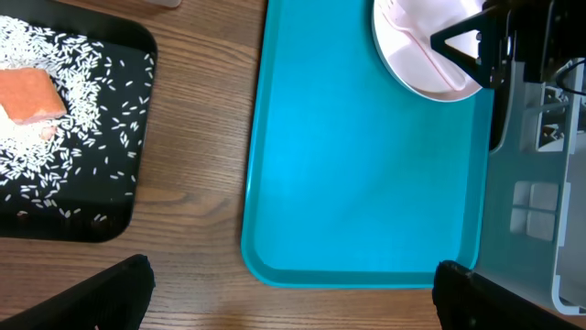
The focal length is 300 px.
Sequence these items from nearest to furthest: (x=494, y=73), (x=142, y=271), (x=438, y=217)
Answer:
1. (x=142, y=271)
2. (x=494, y=73)
3. (x=438, y=217)

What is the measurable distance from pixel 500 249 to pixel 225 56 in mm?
392

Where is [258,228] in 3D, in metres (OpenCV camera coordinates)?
(-0.037, 0.066, 0.315)

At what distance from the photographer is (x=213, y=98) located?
11.91 inches

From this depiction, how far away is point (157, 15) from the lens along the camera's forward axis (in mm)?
287

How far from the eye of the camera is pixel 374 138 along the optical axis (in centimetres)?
35.3

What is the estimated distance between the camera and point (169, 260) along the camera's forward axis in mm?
293

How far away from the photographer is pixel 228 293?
30.9 cm

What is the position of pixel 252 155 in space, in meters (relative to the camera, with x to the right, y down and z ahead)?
(-0.042, -0.011, 0.301)

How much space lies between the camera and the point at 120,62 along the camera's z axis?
0.906 ft

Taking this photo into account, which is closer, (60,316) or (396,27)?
(60,316)

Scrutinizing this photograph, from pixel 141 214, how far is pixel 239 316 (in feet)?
0.480

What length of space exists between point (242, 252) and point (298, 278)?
0.231 ft

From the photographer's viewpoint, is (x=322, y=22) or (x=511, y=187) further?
(x=511, y=187)

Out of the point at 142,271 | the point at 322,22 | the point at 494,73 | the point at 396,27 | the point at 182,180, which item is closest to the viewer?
the point at 142,271

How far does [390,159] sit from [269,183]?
15.0 centimetres

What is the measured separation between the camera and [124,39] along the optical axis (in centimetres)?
26.8

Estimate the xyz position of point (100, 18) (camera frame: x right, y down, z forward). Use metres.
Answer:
(-0.160, -0.121, 0.242)

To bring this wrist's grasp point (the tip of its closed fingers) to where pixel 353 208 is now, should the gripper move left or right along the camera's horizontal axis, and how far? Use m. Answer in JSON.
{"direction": "right", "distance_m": 0.070}

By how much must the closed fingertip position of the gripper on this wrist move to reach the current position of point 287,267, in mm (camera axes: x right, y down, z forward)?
(-7, 77, 229)

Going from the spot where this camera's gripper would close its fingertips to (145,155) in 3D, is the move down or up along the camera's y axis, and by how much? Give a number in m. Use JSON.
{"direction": "up", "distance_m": 0.044}

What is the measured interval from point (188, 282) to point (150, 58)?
0.223 meters

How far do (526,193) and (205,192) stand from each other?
1.189 ft

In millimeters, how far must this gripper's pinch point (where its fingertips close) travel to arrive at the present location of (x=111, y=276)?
50

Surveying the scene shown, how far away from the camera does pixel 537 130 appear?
33.9cm

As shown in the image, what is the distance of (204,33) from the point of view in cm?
29.9

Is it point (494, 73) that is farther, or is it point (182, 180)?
point (182, 180)
